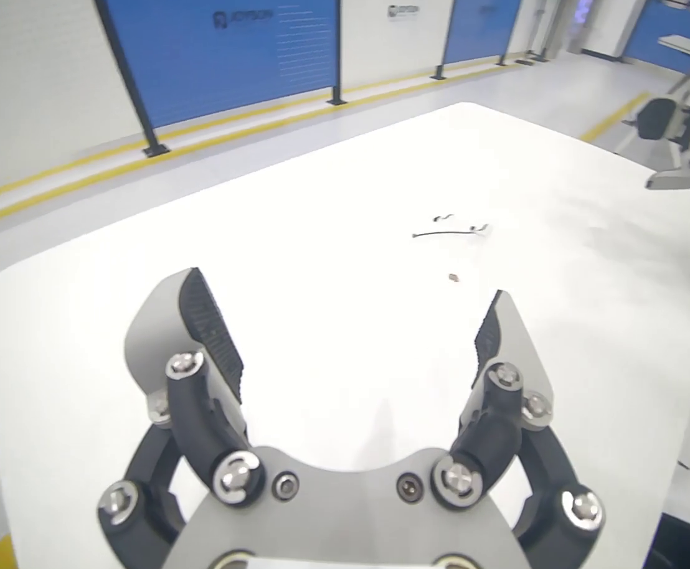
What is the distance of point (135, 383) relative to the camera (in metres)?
0.244

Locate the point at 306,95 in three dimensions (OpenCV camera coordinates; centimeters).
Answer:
(-30.8, -149.7, 229.2)

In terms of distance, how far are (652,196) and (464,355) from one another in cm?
51.5

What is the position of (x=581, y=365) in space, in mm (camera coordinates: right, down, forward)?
(221, 76, 270)

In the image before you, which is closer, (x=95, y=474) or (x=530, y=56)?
(x=95, y=474)

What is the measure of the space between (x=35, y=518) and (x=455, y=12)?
391.5 centimetres

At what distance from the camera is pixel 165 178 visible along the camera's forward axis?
1555 mm

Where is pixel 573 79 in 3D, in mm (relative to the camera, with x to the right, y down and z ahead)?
(2691, -2417, 3241)

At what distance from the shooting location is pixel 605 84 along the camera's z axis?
125.47 inches

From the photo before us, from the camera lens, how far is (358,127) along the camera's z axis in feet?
7.170

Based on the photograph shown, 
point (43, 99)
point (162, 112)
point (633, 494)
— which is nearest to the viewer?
point (633, 494)

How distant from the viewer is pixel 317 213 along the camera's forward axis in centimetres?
41.3

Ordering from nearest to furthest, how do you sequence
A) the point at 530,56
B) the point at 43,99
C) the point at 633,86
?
the point at 43,99
the point at 633,86
the point at 530,56

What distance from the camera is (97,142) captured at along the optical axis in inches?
57.06

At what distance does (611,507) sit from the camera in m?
0.194

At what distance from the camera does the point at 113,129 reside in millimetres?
1465

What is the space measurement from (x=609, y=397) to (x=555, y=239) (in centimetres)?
21.7

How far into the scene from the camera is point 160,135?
5.713 feet

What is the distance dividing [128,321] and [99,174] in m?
1.671

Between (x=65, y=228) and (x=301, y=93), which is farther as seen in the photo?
(x=301, y=93)

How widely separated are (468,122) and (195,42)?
170.5cm

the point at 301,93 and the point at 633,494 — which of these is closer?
the point at 633,494

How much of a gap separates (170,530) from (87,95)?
1.965 metres
